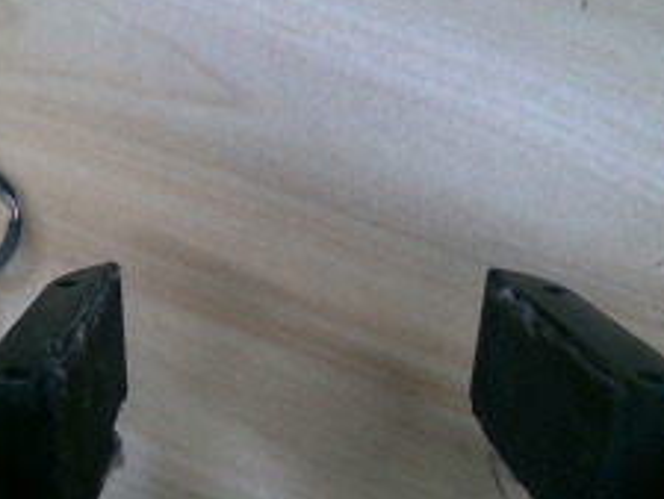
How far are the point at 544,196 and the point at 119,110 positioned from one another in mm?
83

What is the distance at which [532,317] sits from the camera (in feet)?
0.28

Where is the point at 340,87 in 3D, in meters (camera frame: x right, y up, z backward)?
(0.001, 0.031, -0.127)

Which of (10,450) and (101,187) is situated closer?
(10,450)

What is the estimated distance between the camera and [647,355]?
76 millimetres

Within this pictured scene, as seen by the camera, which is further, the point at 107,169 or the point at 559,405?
the point at 107,169

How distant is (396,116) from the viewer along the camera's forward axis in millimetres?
127

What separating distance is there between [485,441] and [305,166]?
0.06 metres

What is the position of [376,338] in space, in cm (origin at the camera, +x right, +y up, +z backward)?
(0.8, -1.7, -12.2)

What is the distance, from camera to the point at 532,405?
0.281 feet

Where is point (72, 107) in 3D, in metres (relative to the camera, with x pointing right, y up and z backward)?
(-0.051, 0.028, -0.122)

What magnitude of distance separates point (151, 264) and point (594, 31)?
9.5 cm

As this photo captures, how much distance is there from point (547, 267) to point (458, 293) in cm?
1.7

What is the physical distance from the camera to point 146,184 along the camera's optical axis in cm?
12.2

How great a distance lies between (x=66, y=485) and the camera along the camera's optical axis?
6.7cm

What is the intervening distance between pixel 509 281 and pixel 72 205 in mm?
81

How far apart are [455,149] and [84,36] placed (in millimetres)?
76

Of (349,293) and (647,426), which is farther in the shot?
(349,293)

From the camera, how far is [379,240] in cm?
12.4

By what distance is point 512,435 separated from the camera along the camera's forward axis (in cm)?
9.0

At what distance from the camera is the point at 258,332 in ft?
0.40
